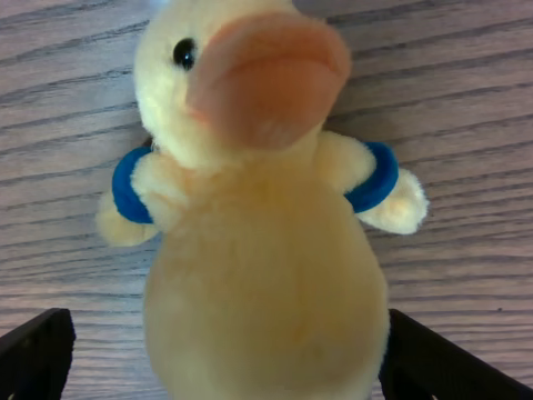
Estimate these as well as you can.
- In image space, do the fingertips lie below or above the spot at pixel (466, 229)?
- Below.
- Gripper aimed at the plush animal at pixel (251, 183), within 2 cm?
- No.
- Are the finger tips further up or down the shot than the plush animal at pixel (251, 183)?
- Down.
